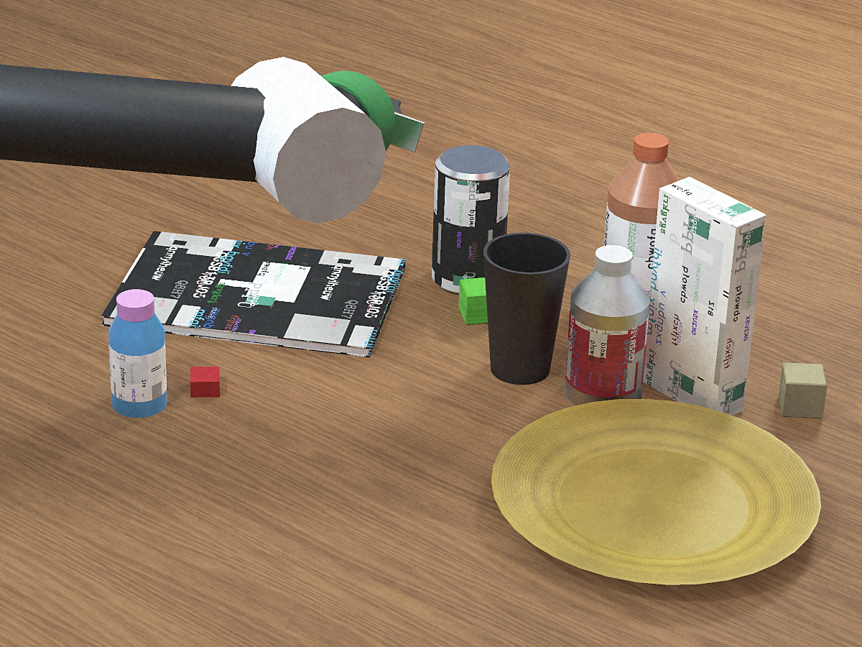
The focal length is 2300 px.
estimated width of the bottle located at 607,331:
0.06 m
width across the cup:
0.06 m
length estimate for the bottle located at 607,331:
0.13 m
